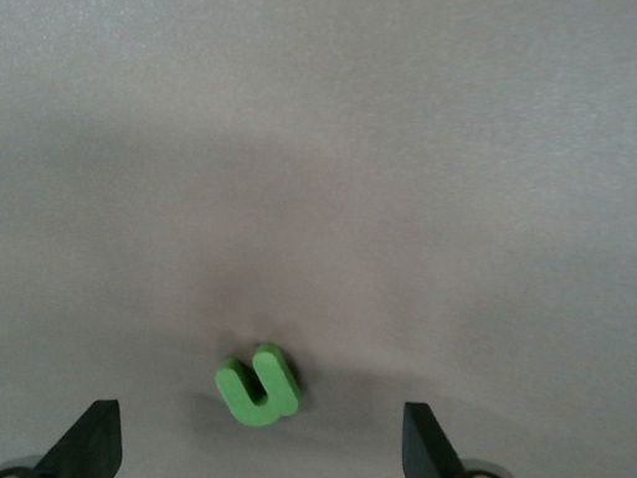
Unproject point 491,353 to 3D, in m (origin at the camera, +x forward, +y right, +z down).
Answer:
(0.160, 0.056, 0.037)

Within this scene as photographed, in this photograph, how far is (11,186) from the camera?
15.8cm

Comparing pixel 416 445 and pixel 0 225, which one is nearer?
pixel 416 445

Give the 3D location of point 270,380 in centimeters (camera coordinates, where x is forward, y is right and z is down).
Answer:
(15.8, -1.6, 4.7)

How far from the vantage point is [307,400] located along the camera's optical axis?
0.17 m

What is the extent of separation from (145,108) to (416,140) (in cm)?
8.6

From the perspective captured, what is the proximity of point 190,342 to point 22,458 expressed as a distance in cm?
8.5

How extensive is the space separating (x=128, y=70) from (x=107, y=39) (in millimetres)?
11

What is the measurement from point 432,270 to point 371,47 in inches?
2.79

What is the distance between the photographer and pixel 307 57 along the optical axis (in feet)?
0.48

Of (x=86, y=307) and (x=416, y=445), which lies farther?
(x=86, y=307)

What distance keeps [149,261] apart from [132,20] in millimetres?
77

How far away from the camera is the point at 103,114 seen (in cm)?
15.3

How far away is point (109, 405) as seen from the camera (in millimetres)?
140

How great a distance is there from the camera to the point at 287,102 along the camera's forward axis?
14.9 centimetres

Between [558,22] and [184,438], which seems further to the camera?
[184,438]

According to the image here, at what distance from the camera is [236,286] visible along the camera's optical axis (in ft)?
0.53

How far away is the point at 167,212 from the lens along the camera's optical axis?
0.16 meters

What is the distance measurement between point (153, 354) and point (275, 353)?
45mm

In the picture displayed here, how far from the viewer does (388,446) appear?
0.551ft

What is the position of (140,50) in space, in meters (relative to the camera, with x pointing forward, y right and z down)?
(0.148, -0.056, -0.059)
